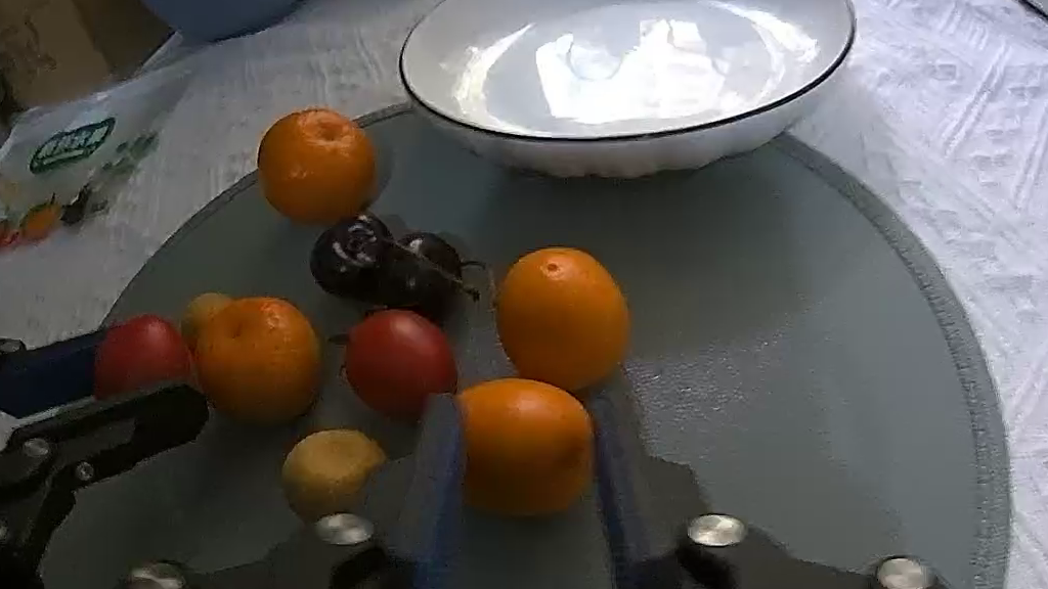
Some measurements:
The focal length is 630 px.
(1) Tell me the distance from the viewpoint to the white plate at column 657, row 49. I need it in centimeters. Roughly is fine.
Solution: 25 cm.
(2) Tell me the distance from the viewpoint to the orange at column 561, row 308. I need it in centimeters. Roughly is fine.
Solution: 14 cm.
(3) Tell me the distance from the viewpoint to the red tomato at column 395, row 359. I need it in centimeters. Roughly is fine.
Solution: 15 cm.
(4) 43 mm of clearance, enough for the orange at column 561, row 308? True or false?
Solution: True.
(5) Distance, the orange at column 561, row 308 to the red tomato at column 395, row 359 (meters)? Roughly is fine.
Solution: 0.04 m.
